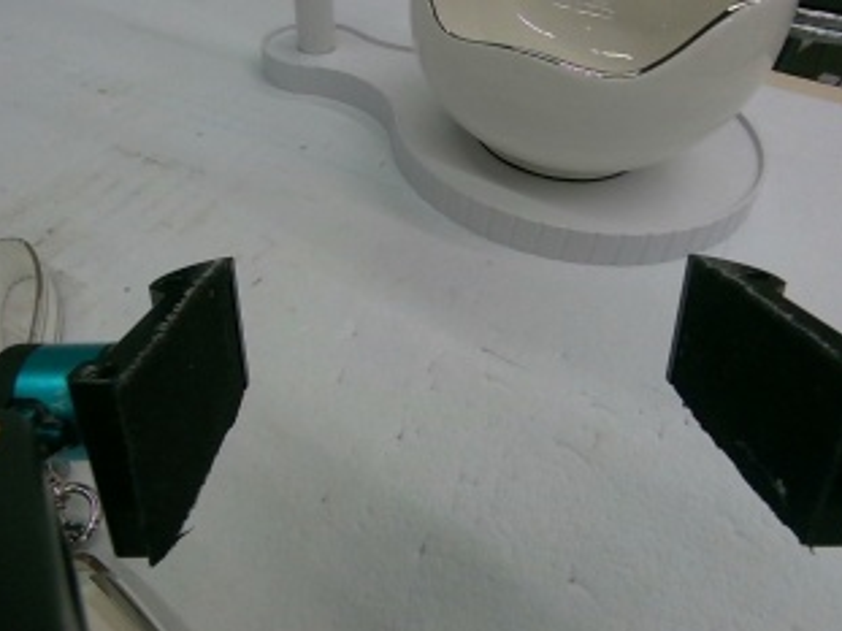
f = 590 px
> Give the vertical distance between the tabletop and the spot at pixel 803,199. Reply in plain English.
It's 0.0 cm up.
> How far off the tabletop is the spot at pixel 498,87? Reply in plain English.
It's 5.5 cm up.
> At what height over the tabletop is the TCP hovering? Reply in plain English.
I'd estimate 5.6 cm.
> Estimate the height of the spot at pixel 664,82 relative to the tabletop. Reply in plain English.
Its height is 6.5 cm.
